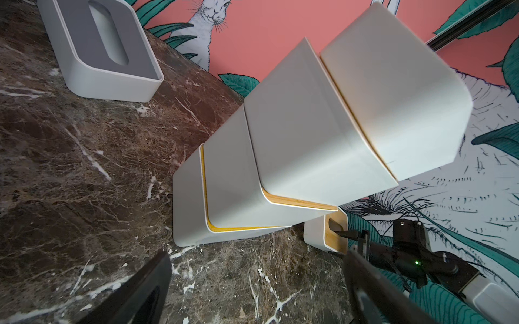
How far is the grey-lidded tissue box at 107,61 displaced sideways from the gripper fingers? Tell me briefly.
Looks like 9 inches to the left.
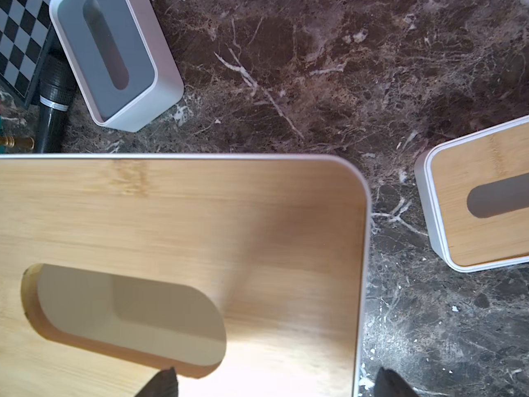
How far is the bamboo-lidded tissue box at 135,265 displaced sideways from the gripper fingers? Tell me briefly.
Looks like 2 inches to the left.
